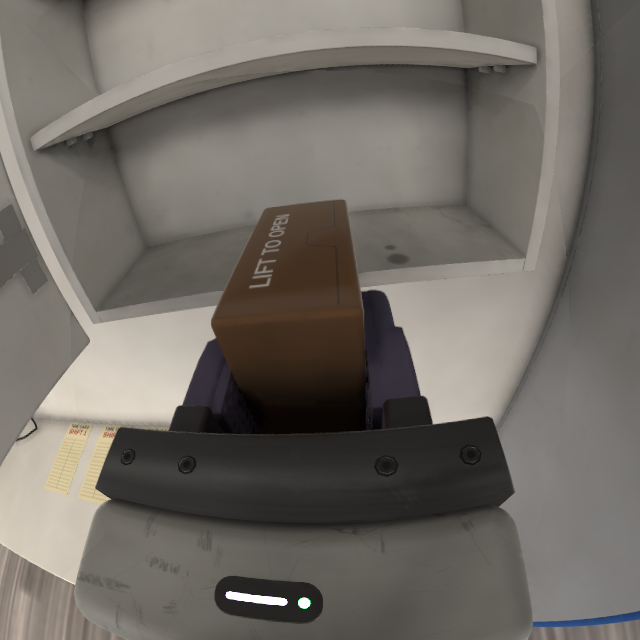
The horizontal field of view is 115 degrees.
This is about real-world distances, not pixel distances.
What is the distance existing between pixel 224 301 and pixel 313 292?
0.024 meters

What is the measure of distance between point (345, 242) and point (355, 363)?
0.041 metres

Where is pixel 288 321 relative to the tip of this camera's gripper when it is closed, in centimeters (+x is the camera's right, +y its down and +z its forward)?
(-0.4, -0.5, -5.5)

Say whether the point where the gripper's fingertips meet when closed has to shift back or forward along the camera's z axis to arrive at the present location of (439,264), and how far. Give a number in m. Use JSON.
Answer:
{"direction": "forward", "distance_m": 0.069}

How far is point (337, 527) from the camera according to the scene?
0.165ft

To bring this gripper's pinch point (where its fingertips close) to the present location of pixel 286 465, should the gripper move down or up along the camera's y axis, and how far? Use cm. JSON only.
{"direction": "down", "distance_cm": 2.5}

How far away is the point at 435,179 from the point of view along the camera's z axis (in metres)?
0.269

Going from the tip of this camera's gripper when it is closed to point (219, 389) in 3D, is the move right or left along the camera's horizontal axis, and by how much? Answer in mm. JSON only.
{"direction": "left", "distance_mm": 26}

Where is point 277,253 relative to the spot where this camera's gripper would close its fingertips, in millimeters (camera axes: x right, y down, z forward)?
(-10, -27, -30)

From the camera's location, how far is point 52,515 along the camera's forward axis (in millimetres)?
381

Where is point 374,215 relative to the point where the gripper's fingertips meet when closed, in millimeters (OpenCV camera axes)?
(53, -100, 146)

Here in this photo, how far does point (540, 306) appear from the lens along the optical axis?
393mm

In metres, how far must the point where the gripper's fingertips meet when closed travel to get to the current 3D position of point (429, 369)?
0.383

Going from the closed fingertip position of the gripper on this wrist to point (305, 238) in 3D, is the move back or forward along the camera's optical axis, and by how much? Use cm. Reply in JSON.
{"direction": "back", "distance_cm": 2.3}

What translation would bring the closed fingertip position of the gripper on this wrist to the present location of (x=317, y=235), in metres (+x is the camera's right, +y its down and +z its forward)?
(0.003, -0.035, -0.023)

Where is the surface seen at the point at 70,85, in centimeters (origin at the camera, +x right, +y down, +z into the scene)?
(-20.8, -19.6, 15.4)

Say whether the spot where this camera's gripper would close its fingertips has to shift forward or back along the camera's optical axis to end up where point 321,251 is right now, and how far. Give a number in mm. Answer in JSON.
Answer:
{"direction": "back", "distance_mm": 33}

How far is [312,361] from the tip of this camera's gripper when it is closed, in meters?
0.047

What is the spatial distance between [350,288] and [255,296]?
25mm

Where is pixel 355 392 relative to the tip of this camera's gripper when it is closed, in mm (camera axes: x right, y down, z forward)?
(14, 17, -38)
